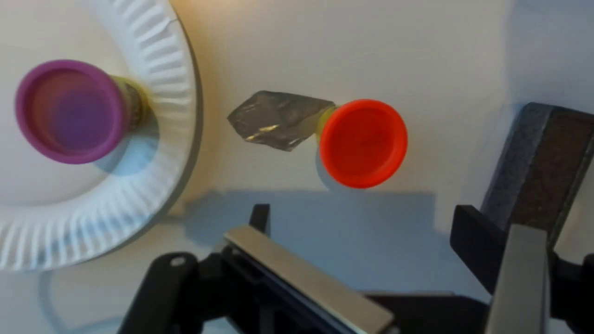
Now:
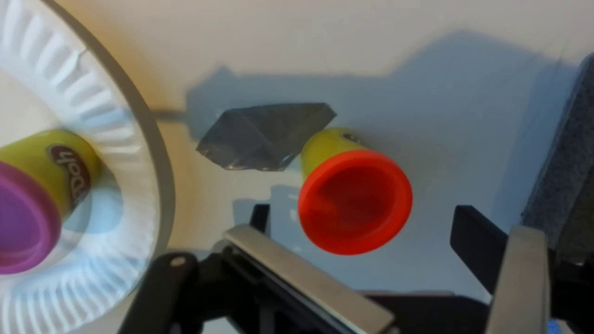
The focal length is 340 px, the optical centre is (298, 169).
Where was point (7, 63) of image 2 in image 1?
[108, 19]
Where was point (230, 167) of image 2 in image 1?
[249, 139]
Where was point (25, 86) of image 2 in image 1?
[114, 39]
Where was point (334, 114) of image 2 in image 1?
hidden
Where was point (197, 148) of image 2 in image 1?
[228, 117]
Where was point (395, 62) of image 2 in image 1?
[387, 82]
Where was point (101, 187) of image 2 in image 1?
[140, 133]
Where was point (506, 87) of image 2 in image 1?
[464, 118]
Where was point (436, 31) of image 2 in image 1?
[418, 66]
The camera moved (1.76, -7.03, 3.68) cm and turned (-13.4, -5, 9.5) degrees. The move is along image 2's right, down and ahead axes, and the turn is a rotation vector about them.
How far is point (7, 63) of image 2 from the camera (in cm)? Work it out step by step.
Same point in image 1: (108, 19)
Lens distortion: small
Corrected for the turn = (108, 19) rotated by (13.4, 5, -9.5) degrees = (94, -41)
Shift in y = -41 - 63 = -104 px
Pixels from centre = -41 - 169 = -210 px
Depth = (focal length · move down - pixels from centre · move ahead) / shift = (340 · (-7.03) - (-210) · 3.68) / (-104) = (-2390.2 - (-772.8)) / (-104) = -1617.4 / (-104) = 15.6 cm
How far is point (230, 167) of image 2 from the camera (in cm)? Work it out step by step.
Same point in image 1: (249, 139)
Lens distortion: small
Corrected for the turn = (249, 139) rotated by (13.4, 5, -9.5) degrees = (266, 63)
Shift in y = 63 - 167 = -104 px
Pixels from centre = 63 - 169 = -106 px
Depth = (focal length · move down - pixels from centre · move ahead) / shift = (340 · (-7.03) - (-106) · 3.68) / (-104) = (-2390.2 - (-390.08)) / (-104) = -2000.12 / (-104) = 19.2 cm
